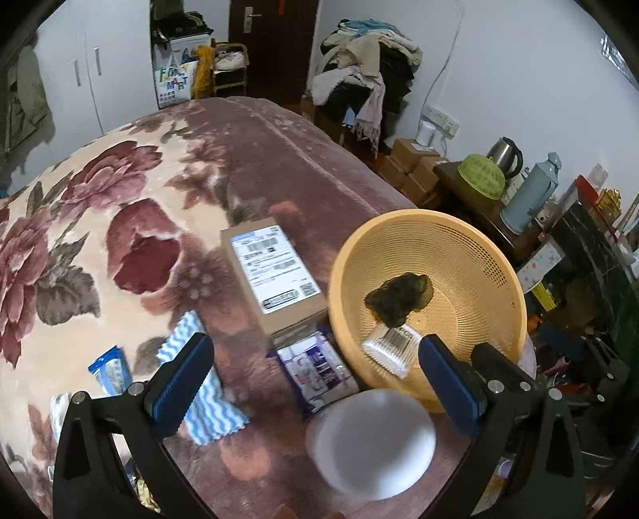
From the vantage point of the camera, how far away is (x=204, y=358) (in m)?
0.10

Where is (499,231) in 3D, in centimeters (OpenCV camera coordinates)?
(67.7, -13.2, 73.7)

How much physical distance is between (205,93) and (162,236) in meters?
1.35

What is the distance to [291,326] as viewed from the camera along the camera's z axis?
0.27 m

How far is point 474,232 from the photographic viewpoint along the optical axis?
0.32 metres

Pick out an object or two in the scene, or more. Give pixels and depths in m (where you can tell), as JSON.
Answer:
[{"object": "shipping label", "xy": [276, 272], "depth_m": 0.310}, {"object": "blue wavy-striped cloth", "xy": [199, 395]}, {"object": "dark crumpled net", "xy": [399, 300]}, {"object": "floral blanket", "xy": [100, 199]}, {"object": "purple-white packet", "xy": [317, 369], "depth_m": 0.293}, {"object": "blue sachet", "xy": [109, 373]}]

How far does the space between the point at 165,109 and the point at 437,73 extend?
149.0cm

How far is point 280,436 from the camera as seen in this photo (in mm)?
248

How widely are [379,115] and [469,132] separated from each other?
0.54 m

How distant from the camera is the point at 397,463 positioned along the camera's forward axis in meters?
0.14

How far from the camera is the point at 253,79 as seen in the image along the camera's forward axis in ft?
5.20

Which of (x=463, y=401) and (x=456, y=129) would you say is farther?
(x=456, y=129)

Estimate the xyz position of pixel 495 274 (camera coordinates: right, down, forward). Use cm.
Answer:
(26.8, 1.1, 30.7)

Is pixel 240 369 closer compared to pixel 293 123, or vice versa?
pixel 240 369

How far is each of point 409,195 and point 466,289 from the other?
1184 millimetres

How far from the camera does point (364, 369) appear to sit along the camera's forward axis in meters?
0.23

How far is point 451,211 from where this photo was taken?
109.8 cm
